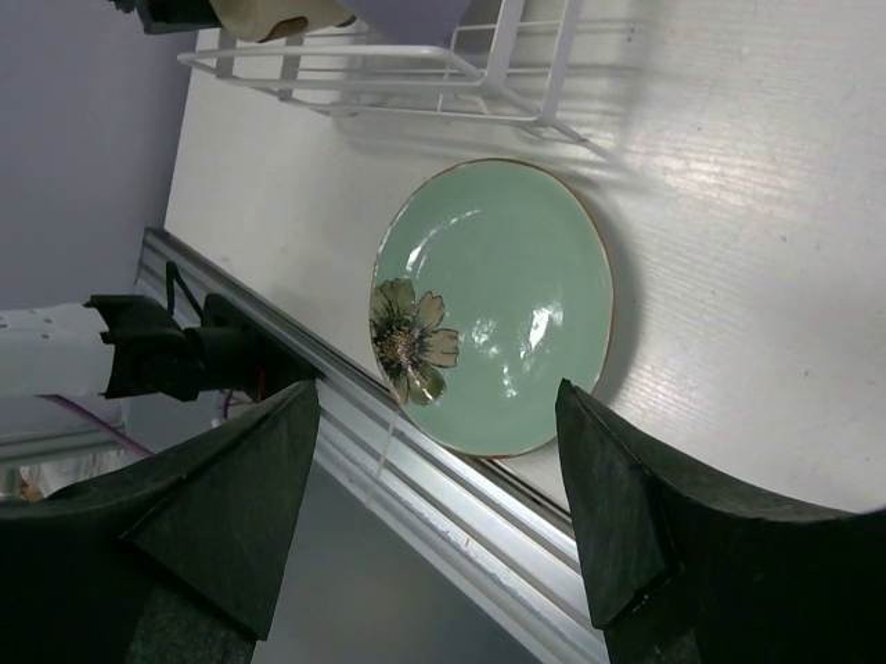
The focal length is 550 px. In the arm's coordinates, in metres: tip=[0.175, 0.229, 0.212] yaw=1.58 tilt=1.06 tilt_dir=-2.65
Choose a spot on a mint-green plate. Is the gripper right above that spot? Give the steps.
Mint-green plate: at (490, 310)
Going straight down, the gripper lands at: (676, 364)
Offset right in the picture ≈ -0.122 m
Offset up in the picture ≈ 0.032 m
Picture right, in the arm's axes = (cos(yaw), sin(yaw)) = (cos(1.58), sin(1.58)) = (-0.009, 1.000)
Picture up, in the arm's axes = (-sin(yaw), cos(yaw)) = (-1.000, -0.009)
Move = offset right · picture right + offset up · picture up = -0.122 · (-0.009, 1.000) + 0.032 · (-1.000, -0.009) = (-0.031, -0.122) m
Target = tip + move = (0.175, 0.229) + (-0.031, -0.122) = (0.144, 0.107) m
Distance to move = √((-0.031)² + (-0.122)²) = 0.126 m
Lined up (within 0.02 m)? 0.126 ≥ 0.02, so no
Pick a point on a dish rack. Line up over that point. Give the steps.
Dish rack: at (481, 76)
Going straight down, the gripper lands at: (676, 364)
Offset right in the picture ≈ -0.054 m
Offset up in the picture ≈ 0.138 m
Picture right, in the arm's axes = (cos(yaw), sin(yaw)) = (cos(1.58), sin(1.58)) = (-0.009, 1.000)
Picture up, in the arm's axes = (-sin(yaw), cos(yaw)) = (-1.000, -0.009)
Move = offset right · picture right + offset up · picture up = -0.054 · (-0.009, 1.000) + 0.138 · (-1.000, -0.009) = (-0.138, -0.055) m
Target = tip + move = (0.175, 0.229) + (-0.138, -0.055) = (0.037, 0.174) m
Distance to move = √((-0.138)² + (-0.055)²) = 0.149 m
Lined up already (within 0.02 m)? 0.149 ≥ 0.02, so no
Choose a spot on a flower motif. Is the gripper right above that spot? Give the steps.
Flower motif: at (410, 345)
Going straight down, the gripper lands at: (676, 364)
Offset right in the picture ≈ -0.194 m
Offset up in the picture ≈ 0.007 m
Picture right, in the arm's axes = (cos(yaw), sin(yaw)) = (cos(1.58), sin(1.58)) = (-0.009, 1.000)
Picture up, in the arm's axes = (-sin(yaw), cos(yaw)) = (-1.000, -0.009)
Move = offset right · picture right + offset up · picture up = -0.194 · (-0.009, 1.000) + 0.007 · (-1.000, -0.009) = (-0.005, -0.194) m
Target = tip + move = (0.175, 0.229) + (-0.005, -0.194) = (0.170, 0.035) m
Distance to move = √((-0.005)² + (-0.194)²) = 0.194 m
Lined up (within 0.02 m)? 0.194 ≥ 0.02, so no
